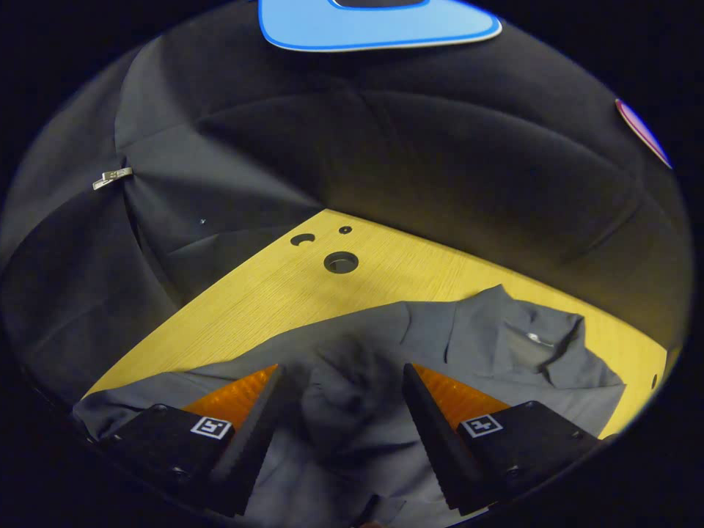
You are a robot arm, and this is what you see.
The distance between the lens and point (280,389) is 11.9 cm.
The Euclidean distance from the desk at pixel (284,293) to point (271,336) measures 9.5 cm.
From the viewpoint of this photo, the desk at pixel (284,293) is 36.0 cm away.
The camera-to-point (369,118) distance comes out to 26.2 cm.
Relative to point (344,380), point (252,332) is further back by 7.8 cm.
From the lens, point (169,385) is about 19.1 cm away.
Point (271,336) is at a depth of 28.3 cm.
